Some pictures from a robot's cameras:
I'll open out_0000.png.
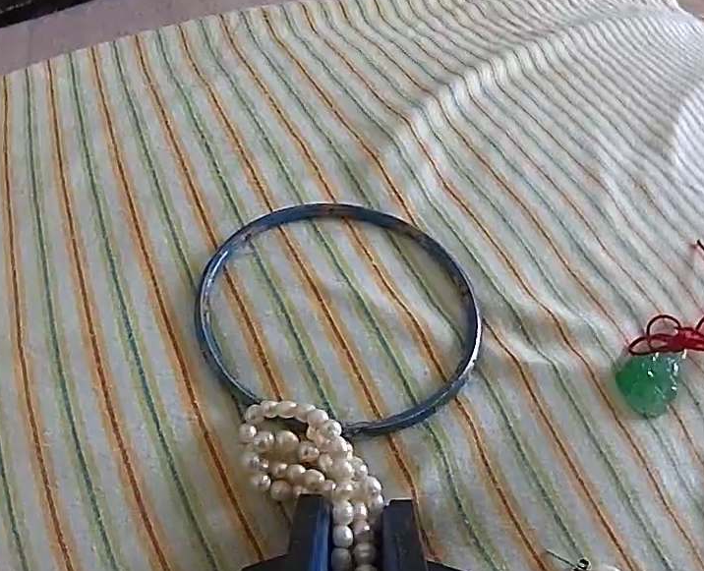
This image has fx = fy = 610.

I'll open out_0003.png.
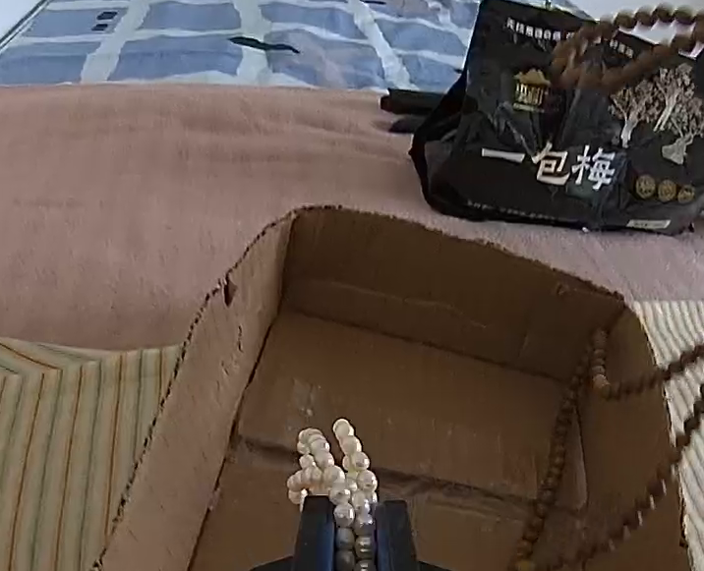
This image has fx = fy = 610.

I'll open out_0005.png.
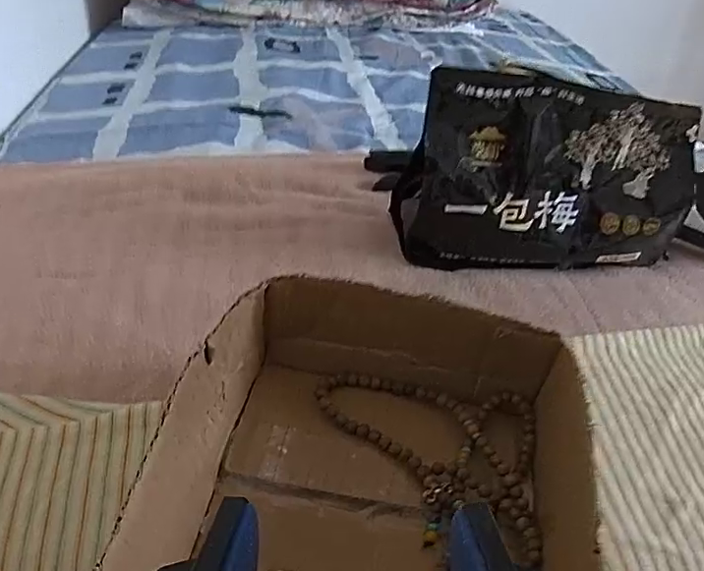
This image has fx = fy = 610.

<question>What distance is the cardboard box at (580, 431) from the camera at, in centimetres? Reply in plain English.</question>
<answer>Somewhere near 25.0 cm.</answer>
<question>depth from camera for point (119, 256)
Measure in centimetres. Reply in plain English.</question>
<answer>That's 41.5 cm.</answer>
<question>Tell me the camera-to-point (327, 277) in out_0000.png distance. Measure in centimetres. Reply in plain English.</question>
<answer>The camera is 15.6 cm from point (327, 277) in out_0000.png.</answer>
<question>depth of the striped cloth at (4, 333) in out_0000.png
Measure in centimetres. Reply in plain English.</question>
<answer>It's roughly 13.5 cm from the lens.</answer>
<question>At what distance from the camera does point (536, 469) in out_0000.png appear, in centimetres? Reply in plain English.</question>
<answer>Roughly 12.8 cm from the viewpoint.</answer>
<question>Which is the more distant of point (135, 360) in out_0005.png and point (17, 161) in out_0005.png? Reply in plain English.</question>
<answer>Point (17, 161) in out_0005.png is the farther one.</answer>
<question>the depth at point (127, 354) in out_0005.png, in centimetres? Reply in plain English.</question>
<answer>Somewhere near 34.0 cm.</answer>
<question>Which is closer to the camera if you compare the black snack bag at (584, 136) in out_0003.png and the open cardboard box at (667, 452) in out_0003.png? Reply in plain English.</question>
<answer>The open cardboard box, by the look of it.</answer>
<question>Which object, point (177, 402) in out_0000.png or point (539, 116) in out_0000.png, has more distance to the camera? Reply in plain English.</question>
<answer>Point (539, 116) in out_0000.png.</answer>
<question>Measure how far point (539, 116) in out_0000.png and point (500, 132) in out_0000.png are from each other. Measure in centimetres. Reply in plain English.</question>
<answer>That's roughly 2.3 cm.</answer>
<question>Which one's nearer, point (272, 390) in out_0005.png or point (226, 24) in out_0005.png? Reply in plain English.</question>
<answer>Point (272, 390) in out_0005.png.</answer>
